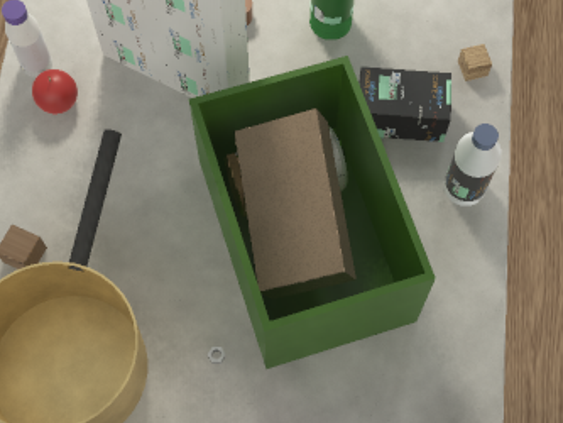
- At what distance from the camera does the box seen at [295, 205] appear? A rough figure will do.
- 4 feet
- At what distance from the camera does the point at [249, 22] appear? A rough figure will do.
- 5 feet
- At what distance from the camera does the point at [266, 170] appear? A rough figure will do.
- 4 feet
- At what distance from the camera does the point at [437, 136] appear? A rough figure will do.
- 4 feet
- At what distance from the camera does the point at [337, 4] appear? A rough figure will do.
- 4 feet
